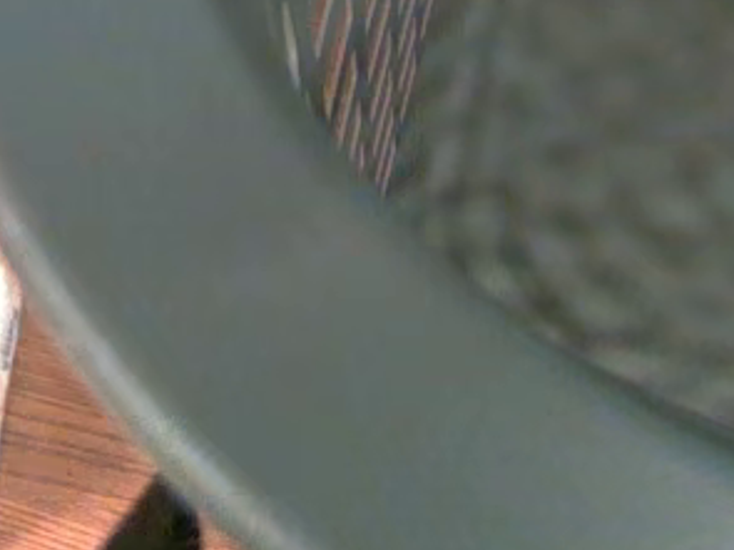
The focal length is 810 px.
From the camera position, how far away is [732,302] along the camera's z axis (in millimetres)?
307

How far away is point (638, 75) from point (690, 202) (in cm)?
5.6

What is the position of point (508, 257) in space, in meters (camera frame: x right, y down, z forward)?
(0.053, -0.007, 0.307)

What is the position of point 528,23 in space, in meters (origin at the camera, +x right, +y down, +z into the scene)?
(0.066, -0.104, 0.329)

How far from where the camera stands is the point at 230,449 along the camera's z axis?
0.05 metres

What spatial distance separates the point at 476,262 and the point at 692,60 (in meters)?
0.13

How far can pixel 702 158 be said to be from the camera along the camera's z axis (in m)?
0.32

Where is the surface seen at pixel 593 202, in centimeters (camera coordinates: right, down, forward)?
(8.7, -2.8, 31.4)

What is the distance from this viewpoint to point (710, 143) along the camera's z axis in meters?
0.32

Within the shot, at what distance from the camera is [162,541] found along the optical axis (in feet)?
0.24

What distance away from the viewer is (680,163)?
12.61 inches

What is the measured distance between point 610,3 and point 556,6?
2.3 cm

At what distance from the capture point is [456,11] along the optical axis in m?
0.33

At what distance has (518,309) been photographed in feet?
0.99

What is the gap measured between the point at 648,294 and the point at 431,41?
0.13 metres

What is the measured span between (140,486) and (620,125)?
0.767 ft

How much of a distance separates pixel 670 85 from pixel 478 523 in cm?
31.4

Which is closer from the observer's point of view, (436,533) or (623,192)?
(436,533)

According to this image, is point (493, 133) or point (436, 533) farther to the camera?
point (493, 133)

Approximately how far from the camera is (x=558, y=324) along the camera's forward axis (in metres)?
0.30
